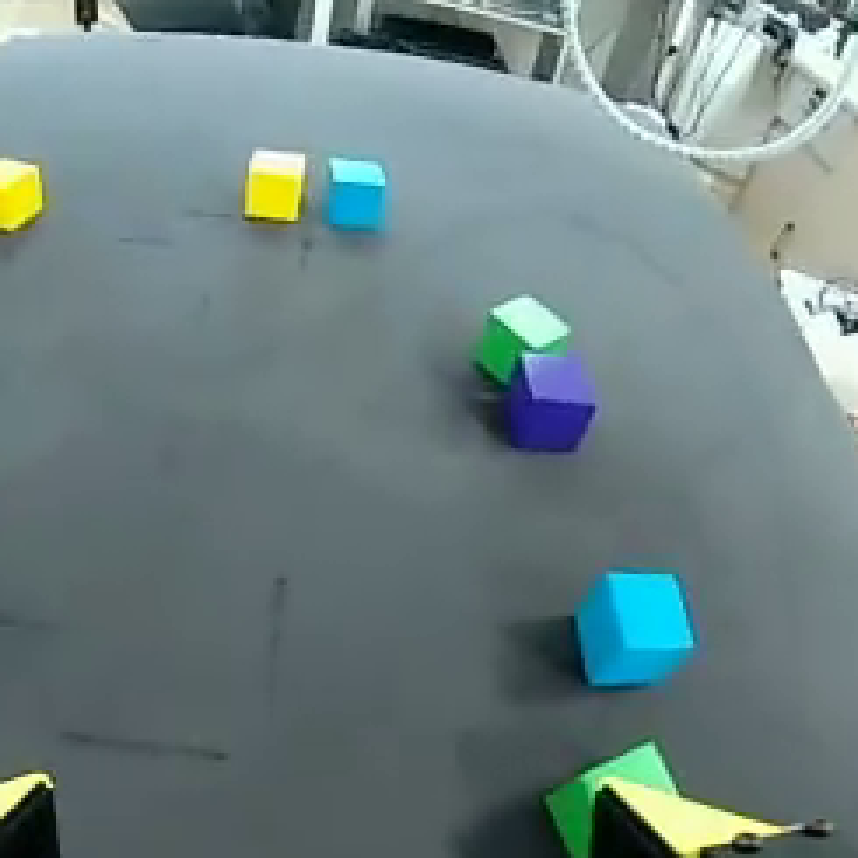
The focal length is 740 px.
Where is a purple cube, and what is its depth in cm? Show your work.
Pixel: (548, 400)
Endpoints: (549, 355), (549, 450)
Size in the image = 450 - 355 = 95 px
True size ≈ 4.1 cm
Depth = focal length × true size / size in the image = 740 × 4.1 / 95 = 31.9 cm
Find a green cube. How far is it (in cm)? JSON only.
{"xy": [523, 327], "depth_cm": 32.0}
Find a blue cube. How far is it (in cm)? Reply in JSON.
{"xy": [632, 625], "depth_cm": 23.4}
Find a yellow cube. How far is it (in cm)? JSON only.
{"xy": [1, 190], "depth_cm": 35.4}
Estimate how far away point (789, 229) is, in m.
1.59
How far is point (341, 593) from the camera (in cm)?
26.2
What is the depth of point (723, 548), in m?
0.30
